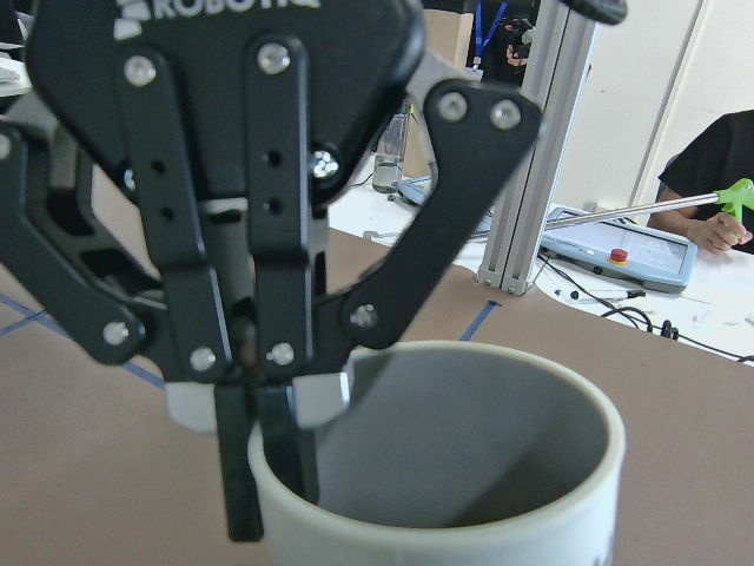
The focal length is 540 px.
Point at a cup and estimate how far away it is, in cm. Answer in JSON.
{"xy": [473, 454], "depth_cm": 16.1}
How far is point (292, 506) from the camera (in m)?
0.101
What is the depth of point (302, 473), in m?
0.126
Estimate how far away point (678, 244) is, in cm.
111.1
